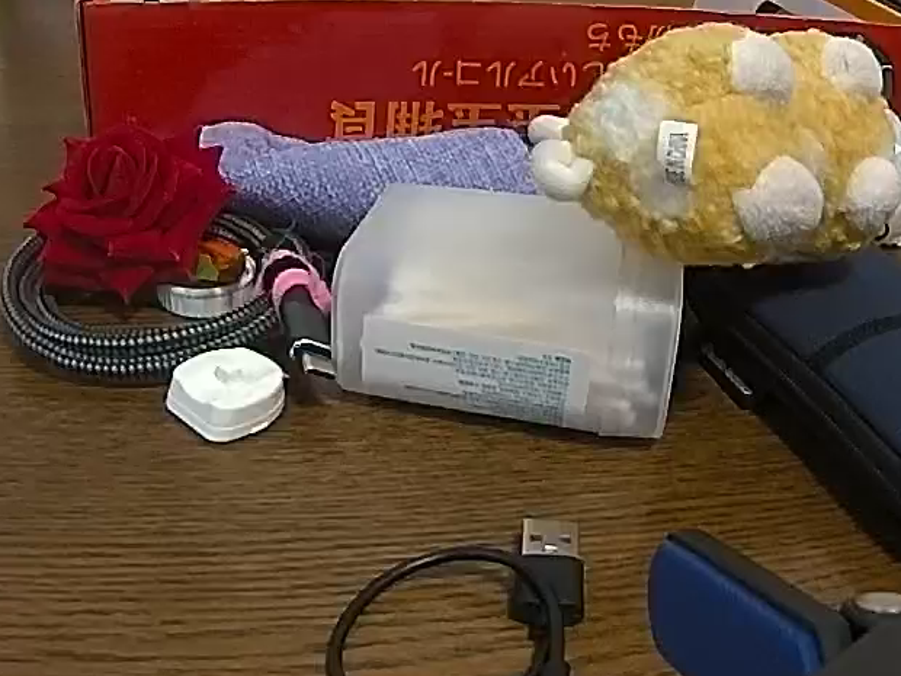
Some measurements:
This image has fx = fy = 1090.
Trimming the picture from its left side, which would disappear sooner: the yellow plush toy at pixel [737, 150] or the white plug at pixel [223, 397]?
the white plug
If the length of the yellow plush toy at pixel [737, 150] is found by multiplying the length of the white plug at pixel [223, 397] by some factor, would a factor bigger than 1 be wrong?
no
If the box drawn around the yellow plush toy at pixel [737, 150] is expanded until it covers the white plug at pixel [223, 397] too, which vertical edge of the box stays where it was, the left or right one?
right
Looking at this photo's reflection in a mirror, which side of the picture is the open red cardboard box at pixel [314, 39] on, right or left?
right
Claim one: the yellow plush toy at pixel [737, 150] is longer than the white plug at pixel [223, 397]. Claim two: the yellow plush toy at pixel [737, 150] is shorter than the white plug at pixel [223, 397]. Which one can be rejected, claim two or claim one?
claim two
